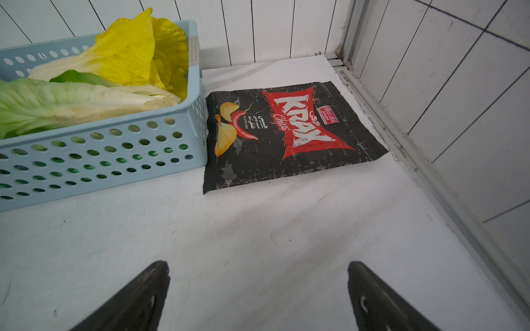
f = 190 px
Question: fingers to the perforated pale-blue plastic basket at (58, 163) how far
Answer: Close to 0.200 meters.

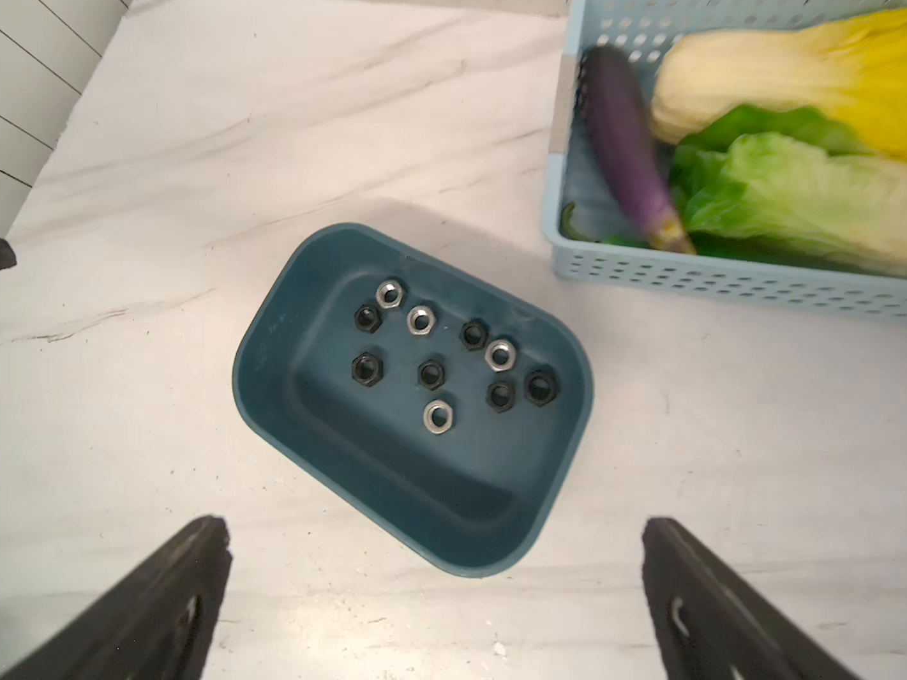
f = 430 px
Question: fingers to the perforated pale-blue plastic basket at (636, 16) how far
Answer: Close to 0.390 meters.

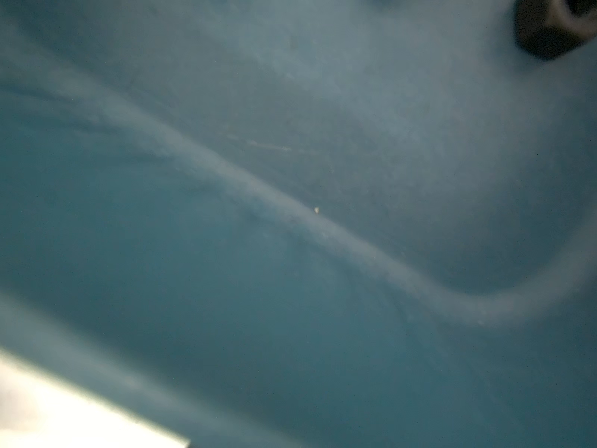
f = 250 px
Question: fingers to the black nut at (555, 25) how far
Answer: Close to 0.122 meters.

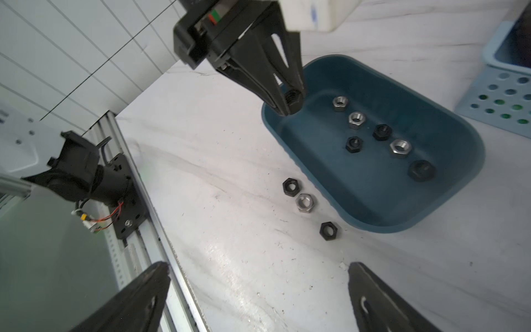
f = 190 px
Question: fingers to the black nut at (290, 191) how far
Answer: Close to 0.193 meters.

